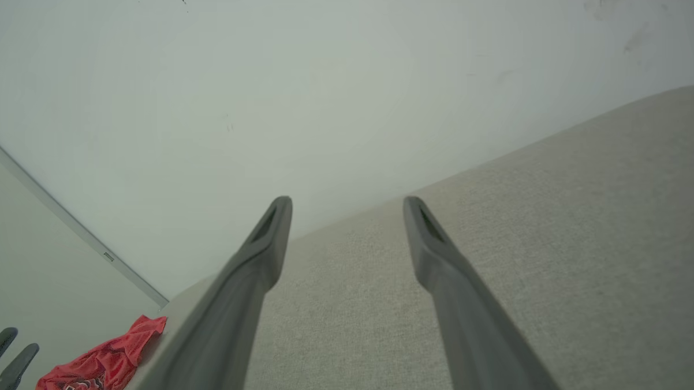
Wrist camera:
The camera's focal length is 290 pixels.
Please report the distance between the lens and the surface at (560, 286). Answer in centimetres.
21.6 centimetres
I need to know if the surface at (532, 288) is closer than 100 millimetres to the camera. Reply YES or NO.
NO
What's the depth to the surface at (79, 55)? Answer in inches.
23.8 inches
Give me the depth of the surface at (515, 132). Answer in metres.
0.540 metres
